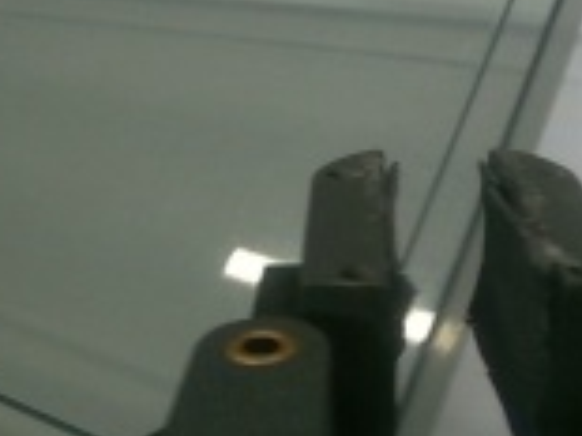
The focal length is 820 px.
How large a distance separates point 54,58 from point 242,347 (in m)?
0.170

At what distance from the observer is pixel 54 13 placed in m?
0.235

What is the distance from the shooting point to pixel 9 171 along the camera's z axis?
0.672ft

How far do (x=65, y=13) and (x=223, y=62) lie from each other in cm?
6.2

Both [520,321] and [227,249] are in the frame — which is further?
[227,249]

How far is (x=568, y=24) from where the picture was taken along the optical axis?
0.169 metres

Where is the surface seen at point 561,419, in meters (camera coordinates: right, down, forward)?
(0.026, 0.019, 0.075)

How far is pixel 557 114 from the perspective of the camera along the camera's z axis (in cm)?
16.2

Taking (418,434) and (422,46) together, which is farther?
(422,46)

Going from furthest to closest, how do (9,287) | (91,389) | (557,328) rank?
(9,287)
(91,389)
(557,328)

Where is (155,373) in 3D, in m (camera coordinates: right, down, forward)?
(-0.025, 0.030, 0.158)

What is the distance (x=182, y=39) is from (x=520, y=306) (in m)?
0.144

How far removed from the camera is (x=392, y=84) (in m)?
0.170

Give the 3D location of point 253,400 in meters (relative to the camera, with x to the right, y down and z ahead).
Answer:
(-0.003, 0.014, 0.065)

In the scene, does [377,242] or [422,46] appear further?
[422,46]

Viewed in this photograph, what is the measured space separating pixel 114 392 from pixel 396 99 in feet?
0.264

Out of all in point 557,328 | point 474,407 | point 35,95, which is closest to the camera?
point 557,328

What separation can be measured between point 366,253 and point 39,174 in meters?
0.137

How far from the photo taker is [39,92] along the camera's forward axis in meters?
0.218

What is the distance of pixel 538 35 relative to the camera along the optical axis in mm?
167

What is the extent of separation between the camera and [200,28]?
0.671 ft

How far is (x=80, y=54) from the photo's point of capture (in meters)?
0.220

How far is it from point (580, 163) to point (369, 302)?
0.093 m
